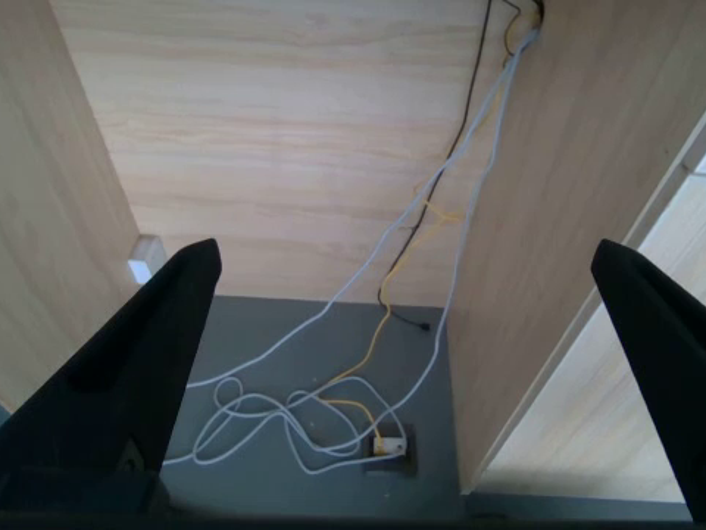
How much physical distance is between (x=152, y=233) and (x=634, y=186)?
0.933 metres

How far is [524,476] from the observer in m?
0.806

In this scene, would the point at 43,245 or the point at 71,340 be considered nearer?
the point at 43,245

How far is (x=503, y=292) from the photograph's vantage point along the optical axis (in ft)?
2.468

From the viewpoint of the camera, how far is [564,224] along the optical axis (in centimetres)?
56.1

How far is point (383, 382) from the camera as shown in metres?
1.063

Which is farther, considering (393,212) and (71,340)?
(393,212)

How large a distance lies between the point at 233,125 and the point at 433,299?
591mm

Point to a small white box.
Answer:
[144,271]

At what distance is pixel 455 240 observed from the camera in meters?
1.020

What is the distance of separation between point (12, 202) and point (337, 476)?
2.325 ft

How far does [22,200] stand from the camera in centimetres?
72.0

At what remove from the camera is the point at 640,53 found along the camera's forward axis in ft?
1.405

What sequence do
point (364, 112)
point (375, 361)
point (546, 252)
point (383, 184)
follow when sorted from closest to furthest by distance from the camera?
point (546, 252) < point (364, 112) < point (383, 184) < point (375, 361)

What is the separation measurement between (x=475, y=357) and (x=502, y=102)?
0.444 m

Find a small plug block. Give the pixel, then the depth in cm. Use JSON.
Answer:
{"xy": [387, 440], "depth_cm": 98.5}

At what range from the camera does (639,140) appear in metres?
0.422

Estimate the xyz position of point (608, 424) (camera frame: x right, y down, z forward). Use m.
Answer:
(0.344, 0.215, 0.640)

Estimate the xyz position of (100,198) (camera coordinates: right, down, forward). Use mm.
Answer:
(-448, -118, 909)

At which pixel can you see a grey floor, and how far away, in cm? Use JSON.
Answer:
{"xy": [272, 331], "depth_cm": 113.5}
